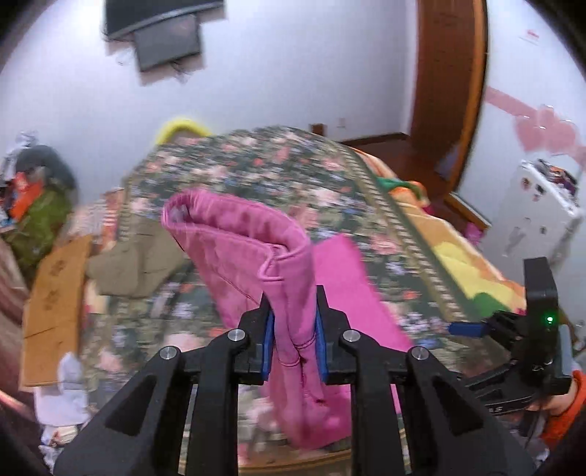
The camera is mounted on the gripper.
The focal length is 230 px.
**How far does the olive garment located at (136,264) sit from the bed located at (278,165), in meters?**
0.444 meters.

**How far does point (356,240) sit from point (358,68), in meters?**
1.820 meters.

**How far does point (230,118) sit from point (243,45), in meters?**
0.535 meters.

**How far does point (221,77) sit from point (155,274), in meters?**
1.319 meters.

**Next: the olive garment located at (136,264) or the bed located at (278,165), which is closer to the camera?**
The olive garment.

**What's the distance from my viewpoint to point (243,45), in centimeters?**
102.8 centimeters.

